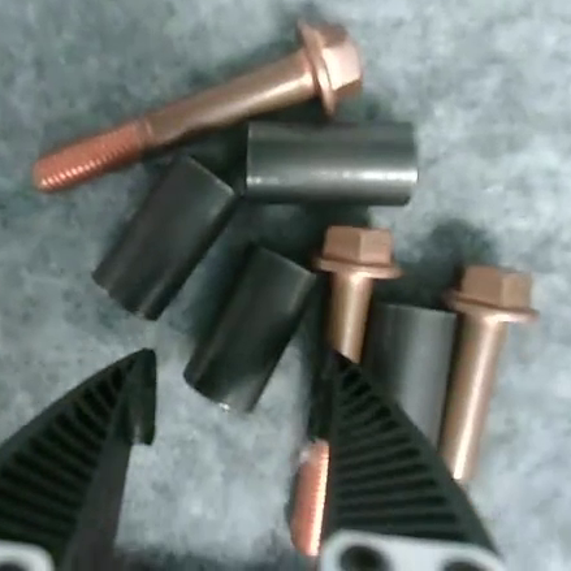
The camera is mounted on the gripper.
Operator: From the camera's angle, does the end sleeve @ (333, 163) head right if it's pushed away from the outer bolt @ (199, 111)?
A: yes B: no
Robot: A
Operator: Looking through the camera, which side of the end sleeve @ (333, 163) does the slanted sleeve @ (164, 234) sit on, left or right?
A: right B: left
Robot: B
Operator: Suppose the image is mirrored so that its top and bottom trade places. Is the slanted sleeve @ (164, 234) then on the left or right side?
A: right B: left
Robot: B
